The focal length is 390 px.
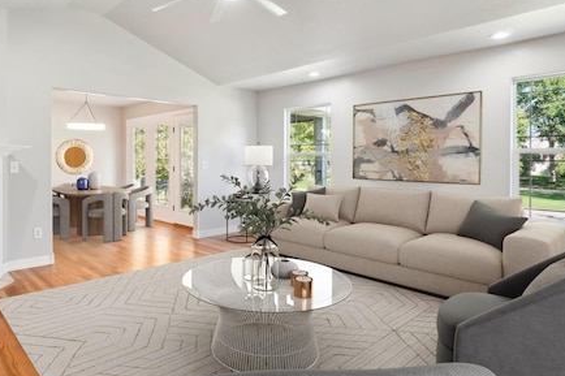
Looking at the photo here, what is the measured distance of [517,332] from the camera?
173cm

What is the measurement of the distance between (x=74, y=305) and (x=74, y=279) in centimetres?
77

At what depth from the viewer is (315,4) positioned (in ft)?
12.4

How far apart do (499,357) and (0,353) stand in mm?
2755

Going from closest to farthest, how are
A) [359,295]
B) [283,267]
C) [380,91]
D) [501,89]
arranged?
1. [283,267]
2. [359,295]
3. [501,89]
4. [380,91]

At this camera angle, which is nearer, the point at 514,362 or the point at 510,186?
the point at 514,362

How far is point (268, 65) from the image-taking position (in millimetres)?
5103

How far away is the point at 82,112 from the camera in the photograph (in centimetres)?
758

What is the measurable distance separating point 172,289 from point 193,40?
10.2ft

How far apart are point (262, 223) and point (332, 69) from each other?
131 inches

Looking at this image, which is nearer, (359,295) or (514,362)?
(514,362)

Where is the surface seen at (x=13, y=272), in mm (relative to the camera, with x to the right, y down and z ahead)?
(-2912, 920, 3874)

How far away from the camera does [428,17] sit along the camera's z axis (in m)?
3.67

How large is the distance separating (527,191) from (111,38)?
16.7 feet

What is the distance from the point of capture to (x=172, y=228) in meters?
6.78

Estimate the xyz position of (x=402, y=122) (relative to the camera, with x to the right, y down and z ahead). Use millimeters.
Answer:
(1454, -821, 5000)

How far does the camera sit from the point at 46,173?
13.6 feet

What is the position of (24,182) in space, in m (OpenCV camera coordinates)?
(-2.91, -0.05, 3.98)

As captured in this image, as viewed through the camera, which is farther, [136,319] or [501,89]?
[501,89]

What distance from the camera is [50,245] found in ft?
13.9

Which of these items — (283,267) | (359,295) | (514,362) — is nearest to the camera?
(514,362)

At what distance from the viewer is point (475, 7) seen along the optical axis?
135 inches

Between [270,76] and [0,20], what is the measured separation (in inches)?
130
